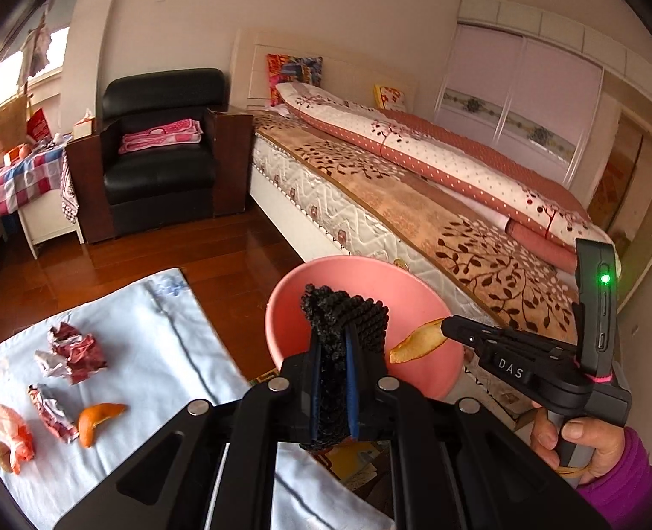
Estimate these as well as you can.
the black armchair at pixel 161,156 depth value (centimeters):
97
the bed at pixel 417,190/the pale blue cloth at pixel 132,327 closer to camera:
pale blue cloth
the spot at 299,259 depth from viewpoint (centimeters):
118
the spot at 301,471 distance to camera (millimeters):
164
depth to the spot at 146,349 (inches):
9
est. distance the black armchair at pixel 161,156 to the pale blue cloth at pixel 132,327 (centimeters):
108
